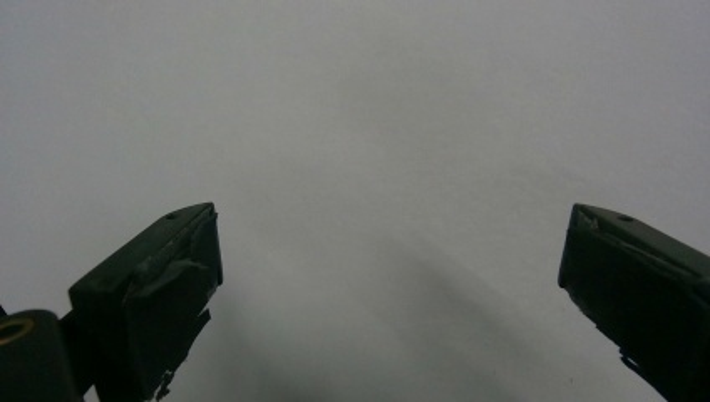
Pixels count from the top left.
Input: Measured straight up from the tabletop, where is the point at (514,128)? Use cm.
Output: about 0.0 centimeters
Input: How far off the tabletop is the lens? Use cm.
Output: about 14.8 centimeters
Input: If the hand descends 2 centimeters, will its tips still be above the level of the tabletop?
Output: yes
